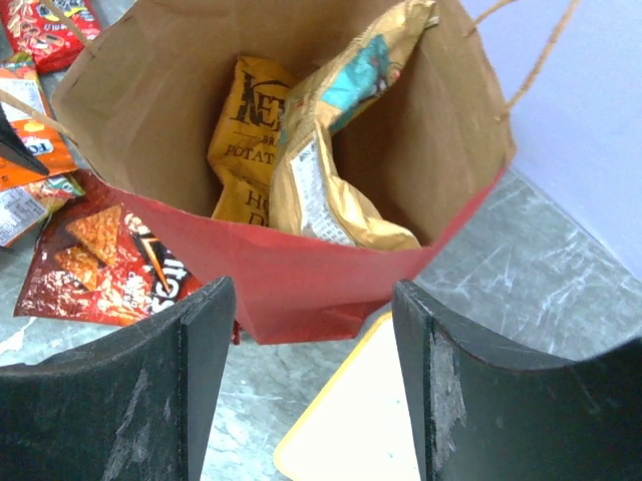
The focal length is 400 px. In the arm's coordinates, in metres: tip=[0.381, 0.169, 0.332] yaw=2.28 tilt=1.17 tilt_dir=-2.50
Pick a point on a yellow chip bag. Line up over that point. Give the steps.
Yellow chip bag: at (246, 120)
Spot straight below the gripper: (282, 324)
Error right in the image ≈ -0.049 m
Error up in the image ≈ 0.218 m
Image right, in the arm's axes = (cos(yaw), sin(yaw)) = (cos(2.28), sin(2.28)) = (-0.651, 0.759)
Image up, in the arm's axes = (-sin(yaw), cos(yaw)) = (-0.759, -0.651)
Move = error right × image right + error up × image up = -0.049 × (-0.651, 0.759) + 0.218 × (-0.759, -0.651) = (-0.134, -0.179) m
Goal = tip + move = (0.381, 0.169) + (-0.134, -0.179) = (0.247, -0.010) m
Distance to move = √((-0.134)² + (-0.179)²) = 0.224 m
Lined up before the move (within 0.02 m)? 0.224 ≥ 0.02, so no
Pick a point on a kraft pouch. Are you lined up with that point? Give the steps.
Kraft pouch: at (331, 200)
Spot straight below the gripper: (282, 324)
Error right in the image ≈ 0.017 m
Error up in the image ≈ 0.061 m
Image right, in the arm's axes = (cos(yaw), sin(yaw)) = (cos(2.28), sin(2.28)) = (-0.651, 0.759)
Image up, in the arm's axes = (-sin(yaw), cos(yaw)) = (-0.759, -0.651)
Move = error right × image right + error up × image up = 0.017 × (-0.651, 0.759) + 0.061 × (-0.759, -0.651) = (-0.057, -0.027) m
Goal = tip + move = (0.381, 0.169) + (-0.057, -0.027) = (0.324, 0.142) m
Distance to move = √((-0.057)² + (-0.027)²) = 0.063 m
Lined up (within 0.02 m)? 0.063 ≥ 0.02, so no
